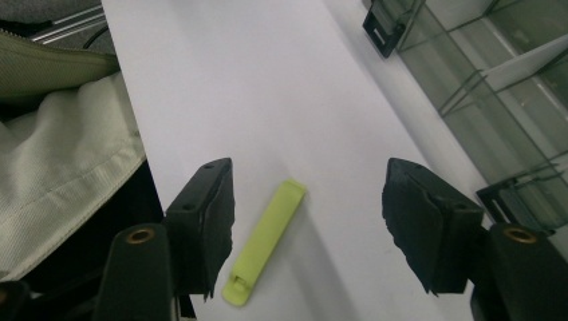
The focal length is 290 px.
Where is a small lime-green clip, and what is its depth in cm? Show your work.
Pixel: (264, 241)
Edges: (229, 303), (295, 181)
Size in the image = sqrt((295 - 229)^2 + (303 - 181)^2) = 139 px
Actual size: about 6.8 cm
Distance = focal length * actual size / size in the image = 290 * 6.8 / 139 = 14.2 cm
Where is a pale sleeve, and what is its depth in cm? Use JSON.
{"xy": [59, 161], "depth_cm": 19.3}
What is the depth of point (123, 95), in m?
0.271
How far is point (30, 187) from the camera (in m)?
0.169
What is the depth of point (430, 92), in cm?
16.4
